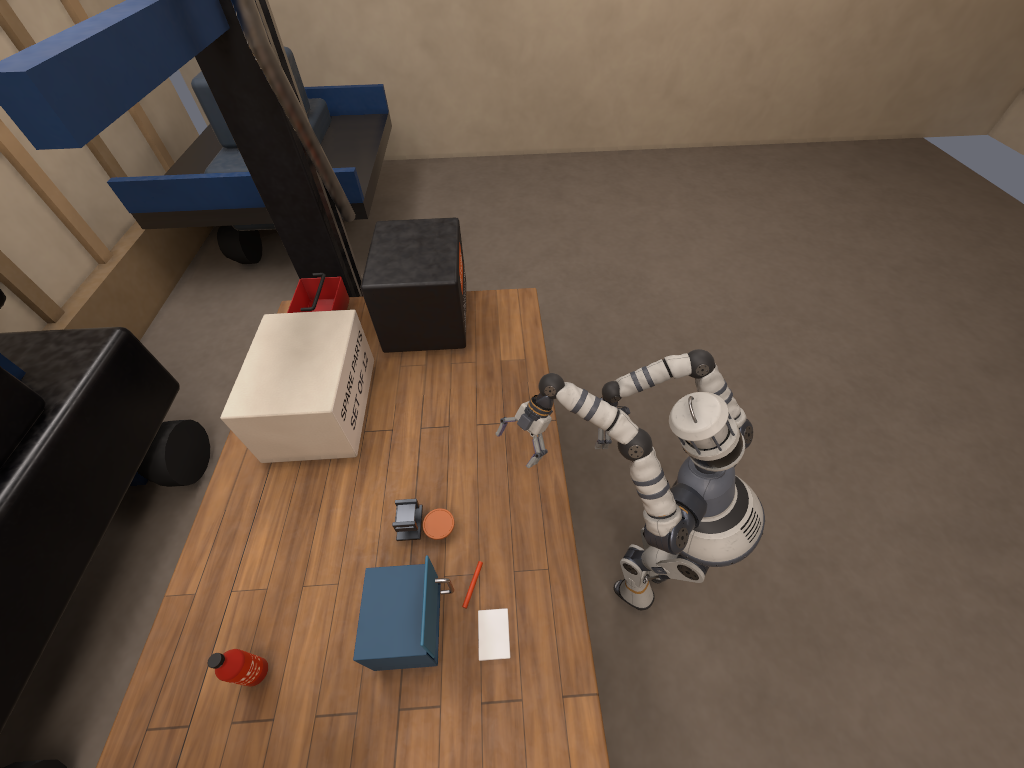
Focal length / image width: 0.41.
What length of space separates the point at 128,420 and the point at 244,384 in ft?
3.463

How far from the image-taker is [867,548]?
2246 mm

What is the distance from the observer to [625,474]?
252.3 cm

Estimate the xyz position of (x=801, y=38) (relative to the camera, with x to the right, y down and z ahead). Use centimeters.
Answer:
(284.7, -339.8, 437.9)

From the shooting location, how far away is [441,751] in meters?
1.135

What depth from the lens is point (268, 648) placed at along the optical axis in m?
1.285

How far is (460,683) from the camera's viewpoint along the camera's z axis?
1.226 meters

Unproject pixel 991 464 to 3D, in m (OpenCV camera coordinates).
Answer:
(2.727, 0.458, 2.532)

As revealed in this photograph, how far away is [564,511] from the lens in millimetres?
1534

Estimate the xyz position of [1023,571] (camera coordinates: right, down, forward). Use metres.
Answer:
(2.489, 0.912, 2.167)

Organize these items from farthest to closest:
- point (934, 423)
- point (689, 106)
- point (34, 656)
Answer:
point (689, 106) > point (934, 423) > point (34, 656)

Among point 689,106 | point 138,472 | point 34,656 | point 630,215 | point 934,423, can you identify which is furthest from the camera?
point 689,106

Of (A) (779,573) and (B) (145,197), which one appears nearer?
(A) (779,573)

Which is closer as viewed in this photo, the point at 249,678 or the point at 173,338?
the point at 249,678

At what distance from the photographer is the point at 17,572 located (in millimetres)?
1575

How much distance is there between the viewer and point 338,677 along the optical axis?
1.239m

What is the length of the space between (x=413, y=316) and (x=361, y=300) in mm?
551

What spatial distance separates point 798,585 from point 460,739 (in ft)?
5.926

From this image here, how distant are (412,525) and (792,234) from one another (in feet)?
13.885

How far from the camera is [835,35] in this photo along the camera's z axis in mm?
4378

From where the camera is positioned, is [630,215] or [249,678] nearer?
[249,678]

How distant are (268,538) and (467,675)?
79.1 centimetres

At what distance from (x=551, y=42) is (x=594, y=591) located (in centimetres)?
478.0
